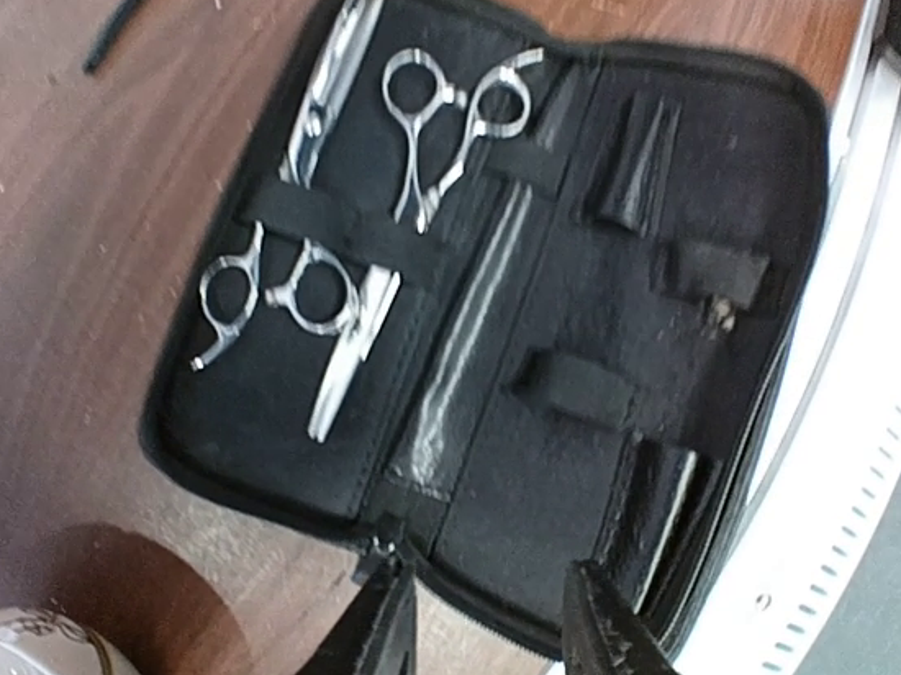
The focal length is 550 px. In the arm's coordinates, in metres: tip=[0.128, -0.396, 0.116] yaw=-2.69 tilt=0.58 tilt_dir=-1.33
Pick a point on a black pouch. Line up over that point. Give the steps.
Black pouch: pixel (556, 407)
Spot straight below the gripper: (453, 490)
Error right in the image ~ 0.031 m
Error up in the image ~ 0.029 m
Image right, in the arm's axes = (cos(yaw), sin(yaw)) = (cos(-2.69), sin(-2.69)) = (-0.900, -0.436)
Image up, in the arm's axes = (-sin(yaw), cos(yaw)) = (0.436, -0.900)
Move = error right * image right + error up * image up = 0.031 * (-0.900, -0.436) + 0.029 * (0.436, -0.900) = (-0.015, -0.040) m
Target = tip + move = (0.128, -0.396) + (-0.015, -0.040) = (0.113, -0.436) m
Distance to move = sqrt((-0.015)**2 + (-0.040)**2) = 0.043 m
Lined up before the move (within 0.02 m)? 0.043 >= 0.02, so no
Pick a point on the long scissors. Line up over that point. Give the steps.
Long scissors: pixel (416, 205)
Spot straight below the gripper: (453, 490)
Error right in the image ~ -0.015 m
Error up in the image ~ 0.100 m
Image right, in the arm's axes = (cos(yaw), sin(yaw)) = (cos(-2.69), sin(-2.69)) = (-0.900, -0.436)
Image up, in the arm's axes = (-sin(yaw), cos(yaw)) = (0.436, -0.900)
Move = error right * image right + error up * image up = -0.015 * (-0.900, -0.436) + 0.100 * (0.436, -0.900) = (0.057, -0.083) m
Target = tip + move = (0.128, -0.396) + (0.057, -0.083) = (0.185, -0.479) m
Distance to move = sqrt(0.057**2 + (-0.083)**2) = 0.101 m
Lined up before the move (within 0.02 m)? 0.101 >= 0.02, so no
